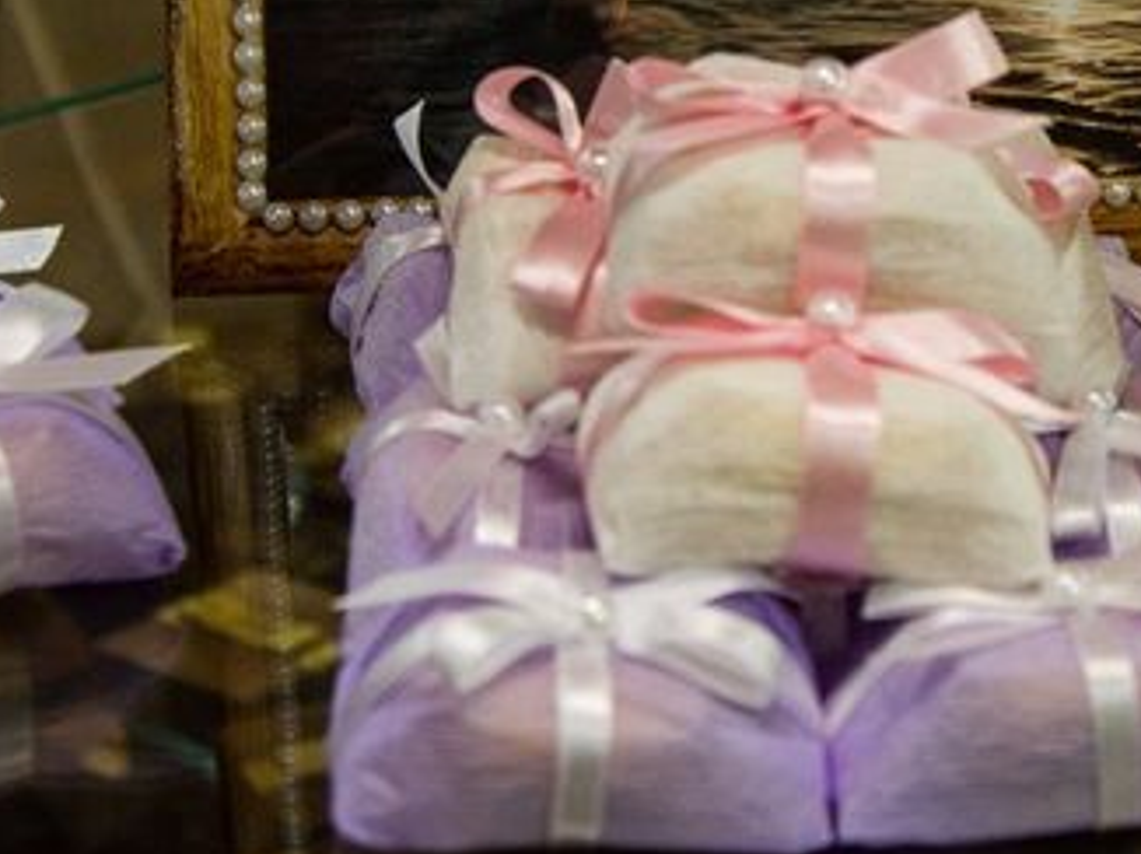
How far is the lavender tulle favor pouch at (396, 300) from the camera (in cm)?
70.8
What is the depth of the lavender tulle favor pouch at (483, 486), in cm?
59.8
